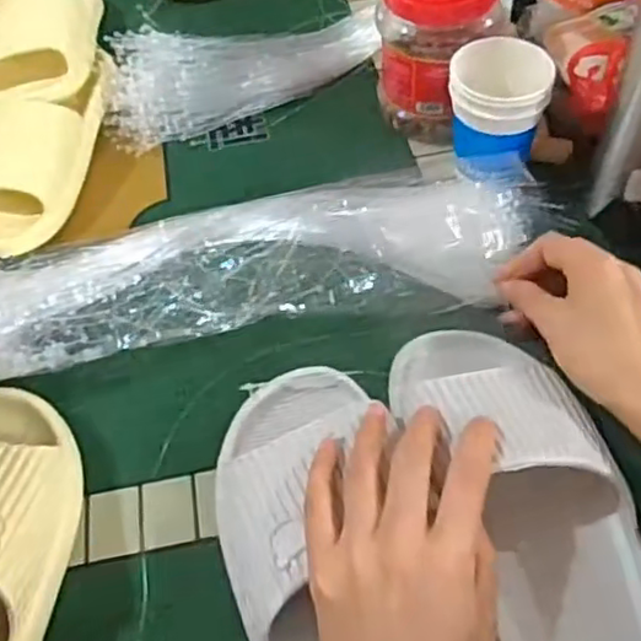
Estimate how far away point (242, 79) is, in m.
0.670
